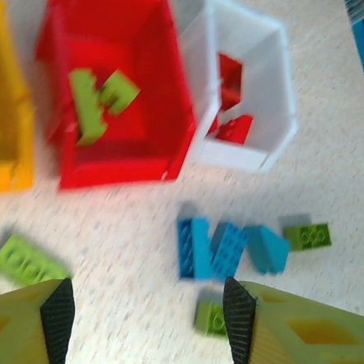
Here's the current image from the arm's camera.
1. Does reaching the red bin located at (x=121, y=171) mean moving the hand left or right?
Confirmed: left.
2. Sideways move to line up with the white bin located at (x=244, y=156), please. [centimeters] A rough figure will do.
For the white bin located at (x=244, y=156): 11 cm right.
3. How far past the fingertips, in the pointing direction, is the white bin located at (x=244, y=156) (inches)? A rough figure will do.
Around 11 in forward.
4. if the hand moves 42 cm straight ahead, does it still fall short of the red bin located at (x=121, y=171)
No
